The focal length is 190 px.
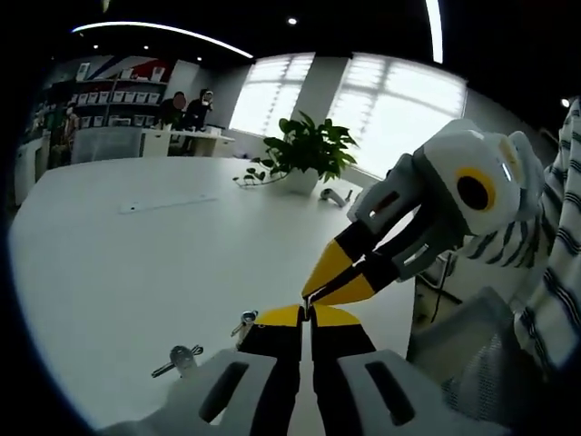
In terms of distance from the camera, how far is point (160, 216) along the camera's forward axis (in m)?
0.336

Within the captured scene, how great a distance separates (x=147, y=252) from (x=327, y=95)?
2.895m

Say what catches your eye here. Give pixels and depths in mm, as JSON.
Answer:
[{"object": "potted plant", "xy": [304, 150], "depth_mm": 746}]

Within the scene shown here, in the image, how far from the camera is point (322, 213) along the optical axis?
704 millimetres

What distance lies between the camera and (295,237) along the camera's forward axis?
463 mm

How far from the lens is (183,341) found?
0.492ft

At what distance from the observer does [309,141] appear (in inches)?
29.57

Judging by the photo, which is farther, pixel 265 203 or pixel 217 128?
pixel 217 128

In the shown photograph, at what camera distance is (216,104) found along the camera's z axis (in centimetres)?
379.0

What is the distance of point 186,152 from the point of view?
3291 mm

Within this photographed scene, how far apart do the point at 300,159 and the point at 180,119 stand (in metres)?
3.092

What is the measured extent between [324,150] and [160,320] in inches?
30.55

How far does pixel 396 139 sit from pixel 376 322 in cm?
236.1

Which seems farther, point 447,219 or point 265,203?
point 265,203

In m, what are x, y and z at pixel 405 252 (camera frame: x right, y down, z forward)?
(0.072, 0.021, 0.121)

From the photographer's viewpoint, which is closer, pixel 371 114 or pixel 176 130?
pixel 371 114

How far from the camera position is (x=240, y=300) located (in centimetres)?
23.9

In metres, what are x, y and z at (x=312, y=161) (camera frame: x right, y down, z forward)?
(0.039, -0.247, 0.756)
